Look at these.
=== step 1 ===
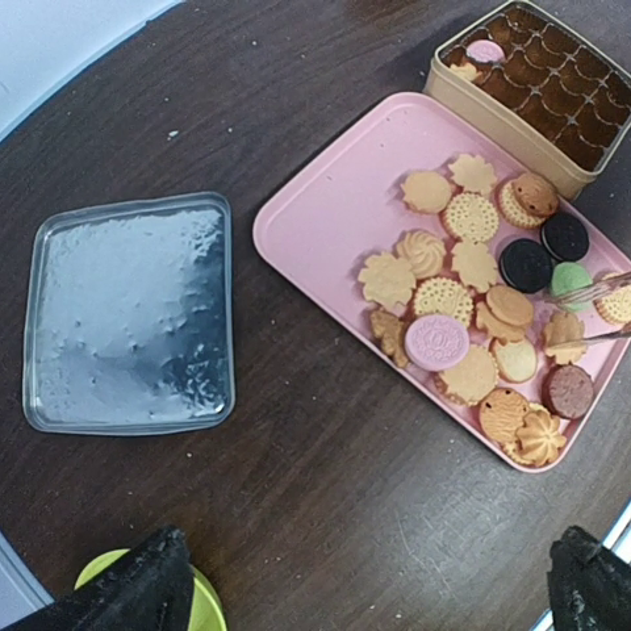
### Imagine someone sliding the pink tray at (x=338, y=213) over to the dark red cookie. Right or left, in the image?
Right.

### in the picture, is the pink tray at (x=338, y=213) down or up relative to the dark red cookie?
Up.

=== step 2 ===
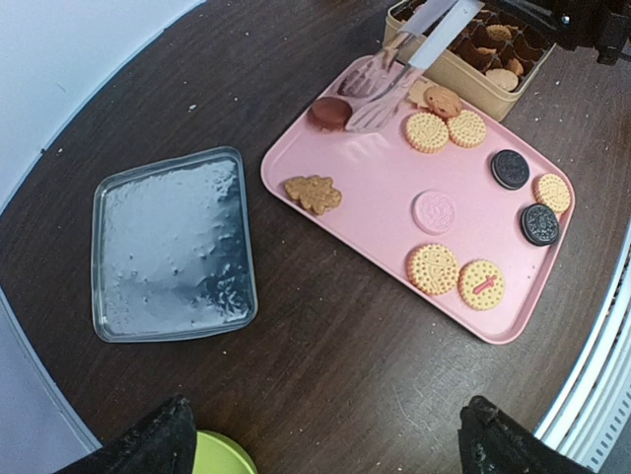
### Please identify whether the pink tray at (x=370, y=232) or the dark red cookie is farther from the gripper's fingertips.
The dark red cookie.

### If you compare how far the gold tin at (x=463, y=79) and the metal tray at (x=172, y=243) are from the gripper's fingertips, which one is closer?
The metal tray.

